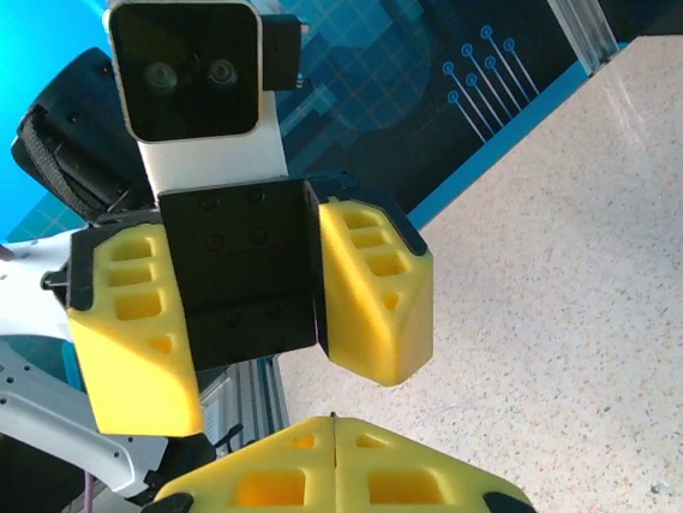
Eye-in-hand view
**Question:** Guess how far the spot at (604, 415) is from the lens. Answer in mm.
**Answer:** 360 mm

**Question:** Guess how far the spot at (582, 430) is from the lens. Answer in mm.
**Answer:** 363 mm

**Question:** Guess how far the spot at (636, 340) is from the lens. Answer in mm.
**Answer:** 382 mm

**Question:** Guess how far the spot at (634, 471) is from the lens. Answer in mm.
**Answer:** 323 mm

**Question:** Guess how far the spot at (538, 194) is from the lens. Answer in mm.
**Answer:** 587 mm

